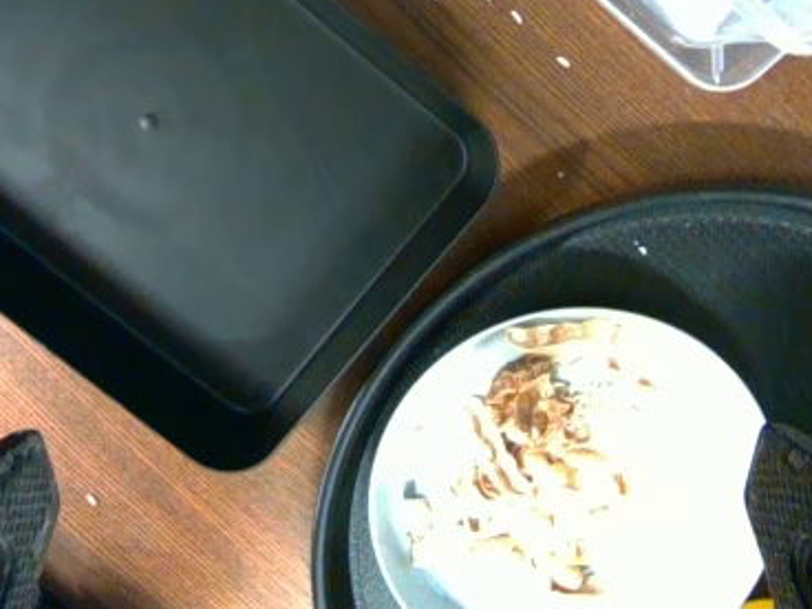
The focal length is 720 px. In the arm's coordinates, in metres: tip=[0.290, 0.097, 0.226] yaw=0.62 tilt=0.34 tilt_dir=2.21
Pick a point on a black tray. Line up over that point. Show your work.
Black tray: at (45, 60)
Going straight down, the gripper lands at: (407, 229)
Error right in the image ≈ -0.164 m
Error up in the image ≈ 0.074 m
Image right, in the arm's axes = (cos(yaw), sin(yaw)) = (cos(0.62), sin(0.62)) = (0.814, 0.581)
Image up, in the arm's axes = (-sin(yaw), cos(yaw)) = (-0.581, 0.814)
Move = error right · image right + error up · image up = -0.164 · (0.814, 0.581) + 0.074 · (-0.581, 0.814) = (-0.176, -0.035) m
Goal = tip + move = (0.290, 0.097) + (-0.176, -0.035) = (0.114, 0.062) m
Distance to move = √((-0.176)² + (-0.035)²) = 0.179 m
Lined up before the move (within 0.02 m)? 0.179 ≥ 0.02, so no
